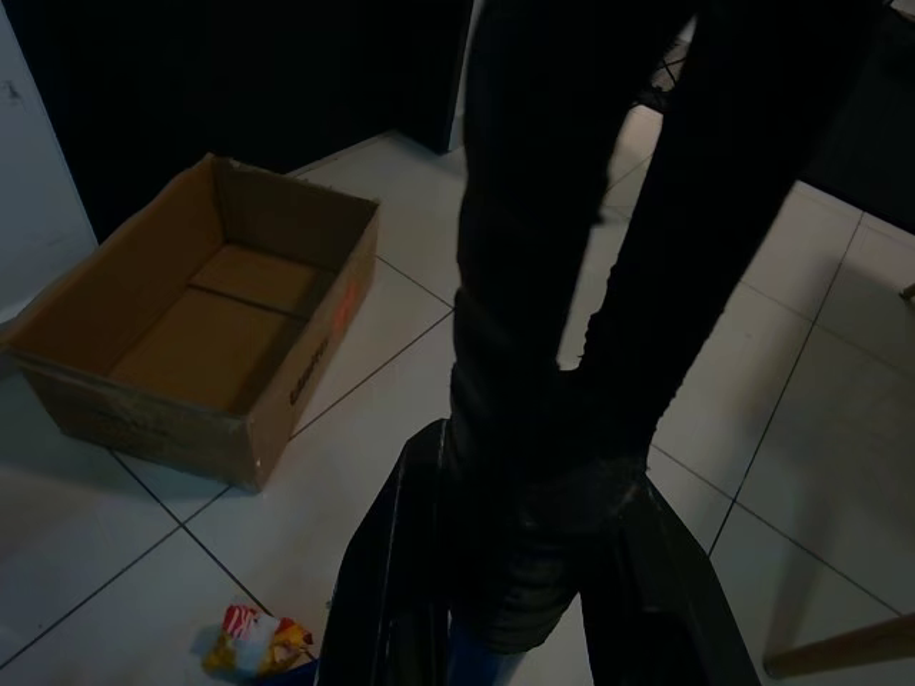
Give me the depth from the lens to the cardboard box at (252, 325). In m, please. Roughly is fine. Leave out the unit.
0.94
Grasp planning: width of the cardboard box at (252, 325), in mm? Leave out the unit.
340
